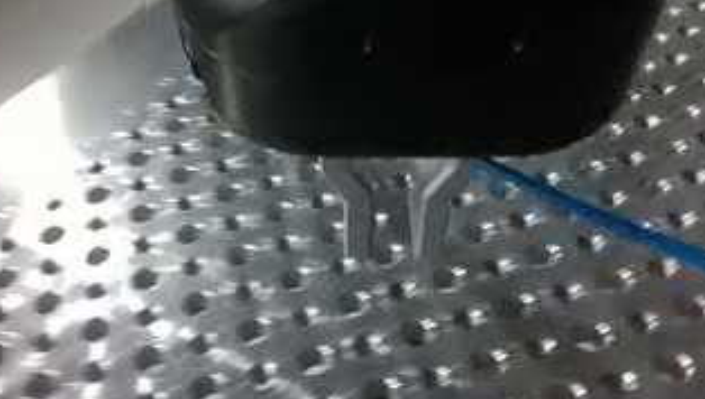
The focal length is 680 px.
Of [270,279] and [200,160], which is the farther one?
[200,160]

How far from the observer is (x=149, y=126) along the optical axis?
255 mm

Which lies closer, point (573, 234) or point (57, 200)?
point (573, 234)

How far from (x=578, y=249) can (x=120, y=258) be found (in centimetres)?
13.8

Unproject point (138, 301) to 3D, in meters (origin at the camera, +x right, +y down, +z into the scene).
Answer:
(-0.062, 0.030, 0.198)

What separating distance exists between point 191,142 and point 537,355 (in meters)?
0.142

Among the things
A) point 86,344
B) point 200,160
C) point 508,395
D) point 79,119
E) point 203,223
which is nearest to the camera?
point 508,395

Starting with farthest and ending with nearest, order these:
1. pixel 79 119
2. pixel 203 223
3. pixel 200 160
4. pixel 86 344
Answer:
1. pixel 79 119
2. pixel 200 160
3. pixel 203 223
4. pixel 86 344

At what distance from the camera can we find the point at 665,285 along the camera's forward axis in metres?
0.187

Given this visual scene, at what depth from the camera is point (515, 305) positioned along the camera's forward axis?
0.612ft

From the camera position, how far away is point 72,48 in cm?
29.9

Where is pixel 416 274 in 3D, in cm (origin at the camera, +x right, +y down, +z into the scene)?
(1.8, 2.2, 19.7)

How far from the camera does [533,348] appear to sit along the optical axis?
177 millimetres

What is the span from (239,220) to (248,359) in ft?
0.172

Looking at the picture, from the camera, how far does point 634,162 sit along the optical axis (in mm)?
224

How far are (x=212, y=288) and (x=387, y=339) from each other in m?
0.055

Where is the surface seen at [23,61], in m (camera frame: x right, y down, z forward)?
(-0.142, -0.060, 0.295)

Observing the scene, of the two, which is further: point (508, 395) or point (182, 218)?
point (182, 218)

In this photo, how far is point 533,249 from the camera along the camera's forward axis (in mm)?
199

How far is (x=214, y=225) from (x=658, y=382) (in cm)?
13.4

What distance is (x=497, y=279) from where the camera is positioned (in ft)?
0.634

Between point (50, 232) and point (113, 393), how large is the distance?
6.9 centimetres

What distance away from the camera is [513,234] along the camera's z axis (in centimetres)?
20.4
